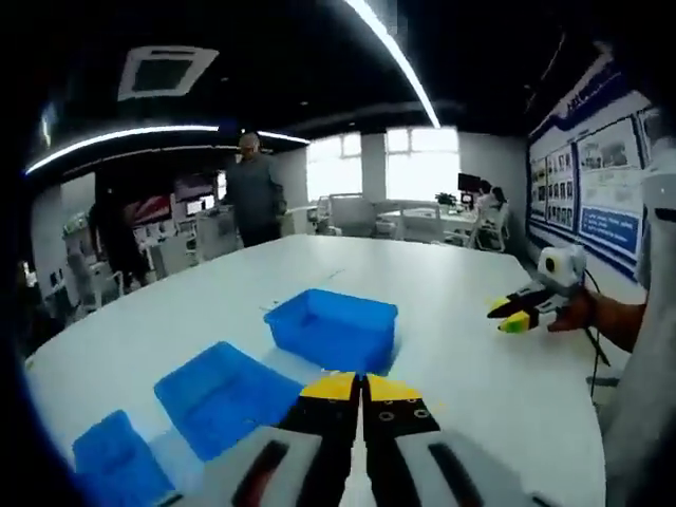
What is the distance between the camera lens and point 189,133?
8.826 feet

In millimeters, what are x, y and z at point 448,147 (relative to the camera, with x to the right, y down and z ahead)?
(1908, -2563, 3671)

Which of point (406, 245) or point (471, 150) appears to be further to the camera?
point (471, 150)

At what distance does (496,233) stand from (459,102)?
249.0cm

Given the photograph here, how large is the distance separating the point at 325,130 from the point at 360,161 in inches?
42.84

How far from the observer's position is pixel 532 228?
2.801m

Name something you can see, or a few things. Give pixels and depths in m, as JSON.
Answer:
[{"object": "white table", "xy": [496, 391], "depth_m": 0.207}]

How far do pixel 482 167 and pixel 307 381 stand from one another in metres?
4.571

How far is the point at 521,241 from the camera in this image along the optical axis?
3.331 meters

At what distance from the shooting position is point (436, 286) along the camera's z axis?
523 millimetres

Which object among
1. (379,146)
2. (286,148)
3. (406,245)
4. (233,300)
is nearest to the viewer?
(233,300)

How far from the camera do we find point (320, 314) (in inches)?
15.58

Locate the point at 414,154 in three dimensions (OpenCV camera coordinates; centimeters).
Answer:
(127.0, -250.1, 405.6)

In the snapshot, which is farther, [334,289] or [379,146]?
[379,146]

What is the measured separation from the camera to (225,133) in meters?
3.196

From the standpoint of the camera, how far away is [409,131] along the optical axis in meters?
3.905

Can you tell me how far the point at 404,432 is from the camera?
63 millimetres

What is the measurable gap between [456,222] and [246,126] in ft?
13.216
